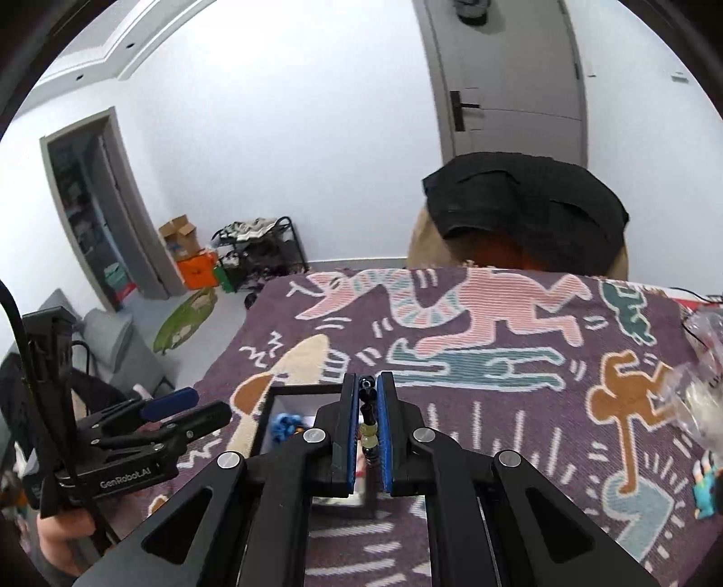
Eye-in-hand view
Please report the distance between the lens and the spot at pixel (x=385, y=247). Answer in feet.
About 5.9 feet.
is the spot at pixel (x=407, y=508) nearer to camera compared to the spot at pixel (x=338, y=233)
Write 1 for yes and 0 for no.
1
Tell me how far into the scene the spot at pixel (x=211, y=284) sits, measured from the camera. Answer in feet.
About 7.4 feet.
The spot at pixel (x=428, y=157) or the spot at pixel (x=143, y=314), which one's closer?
The spot at pixel (x=428, y=157).
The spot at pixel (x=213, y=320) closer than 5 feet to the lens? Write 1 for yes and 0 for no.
0
